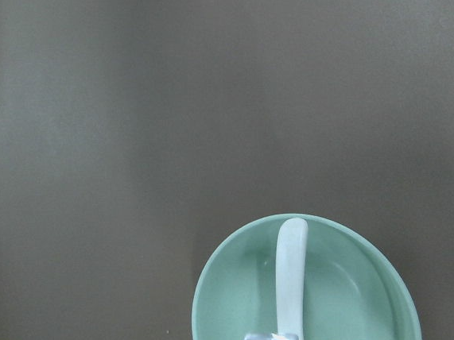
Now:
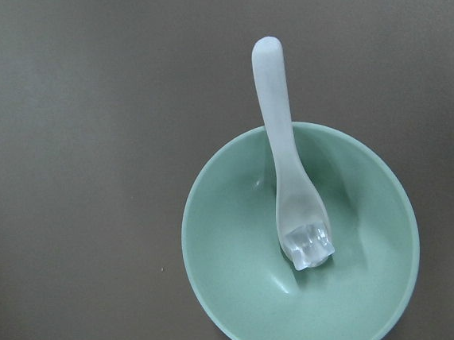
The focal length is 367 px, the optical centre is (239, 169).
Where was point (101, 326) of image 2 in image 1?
out of view
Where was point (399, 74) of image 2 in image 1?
[406, 164]
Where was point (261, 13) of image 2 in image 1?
[278, 92]
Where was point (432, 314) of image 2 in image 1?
out of view
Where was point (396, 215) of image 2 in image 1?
[400, 310]
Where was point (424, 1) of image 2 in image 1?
[432, 97]
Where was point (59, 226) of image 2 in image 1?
[68, 277]
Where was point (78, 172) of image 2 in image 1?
[91, 225]
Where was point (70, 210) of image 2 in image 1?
[81, 262]
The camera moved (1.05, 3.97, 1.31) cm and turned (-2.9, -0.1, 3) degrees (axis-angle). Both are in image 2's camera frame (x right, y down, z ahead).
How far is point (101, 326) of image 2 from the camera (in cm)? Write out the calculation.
Match in image 1: out of view, so can't triangulate
Depth by eye ≈ 31.8 cm
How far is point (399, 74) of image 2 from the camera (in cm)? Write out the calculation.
Match in image 1: (406, 164)
Lens distortion: small
Without the rotation = (406, 164) rotated by (2.9, 0.1, -3) degrees = (406, 137)
Disparity in y = 137 - 74 = 63 px
Pixels from centre = 137 - 169 = -32 px
Depth = (focal length × move down - pixels from centre × move ahead) / disparity = (367 × 3.97 - (-32) × 1.31) / 63 = (1456.99 - (-41.92)) / 63 = 1498.91 / 63 = 23.8 cm
